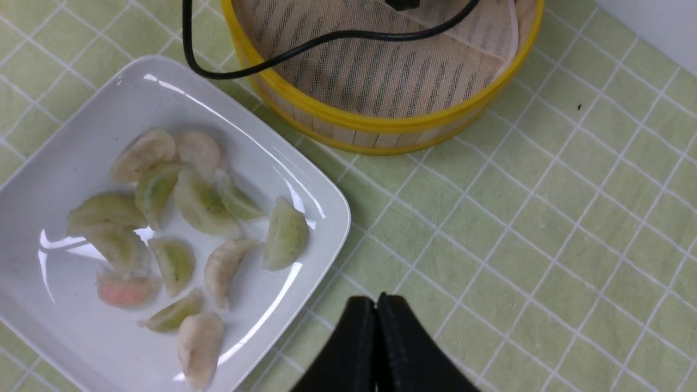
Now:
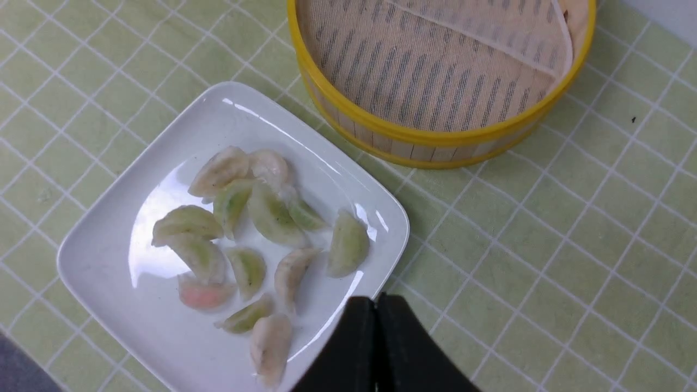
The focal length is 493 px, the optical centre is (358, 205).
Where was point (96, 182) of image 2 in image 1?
[2, 165]
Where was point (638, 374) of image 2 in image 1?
[576, 363]
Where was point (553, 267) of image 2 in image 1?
[496, 257]
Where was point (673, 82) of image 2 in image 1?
[619, 70]
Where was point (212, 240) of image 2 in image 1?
[135, 231]
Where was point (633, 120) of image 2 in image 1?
[578, 107]
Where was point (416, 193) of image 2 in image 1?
[359, 180]
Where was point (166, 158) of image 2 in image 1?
[82, 139]
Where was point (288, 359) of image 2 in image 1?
[219, 359]
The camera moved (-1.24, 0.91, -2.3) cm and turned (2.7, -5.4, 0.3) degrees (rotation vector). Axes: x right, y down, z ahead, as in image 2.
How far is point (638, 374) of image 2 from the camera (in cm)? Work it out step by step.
Match in image 1: (576, 363)
Lens distortion: small
Corrected for the turn = (576, 363) rotated by (-2.7, 5.4, -0.3) degrees = (639, 396)
Disparity in y = 396 − 374 = 22 px
Pixels from centre = 396 − 205 = 191 px
Depth = (focal length × move down − pixels from centre × move ahead) ÷ disparity = (493 × 0.91 − 191 × (-2.3)) ÷ 22 = (448.63 − (-439.3)) ÷ 22 = 887.93 ÷ 22 = 40.4 cm
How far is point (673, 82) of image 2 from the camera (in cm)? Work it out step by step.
Match in image 1: (619, 70)
Lens distortion: small
Corrected for the turn = (619, 70) rotated by (-2.7, 5.4, -0.3) degrees = (677, 86)
Disparity in x = 677 − 673 = 4 px, too small to triangulate
Depth ≈ 47.4 cm
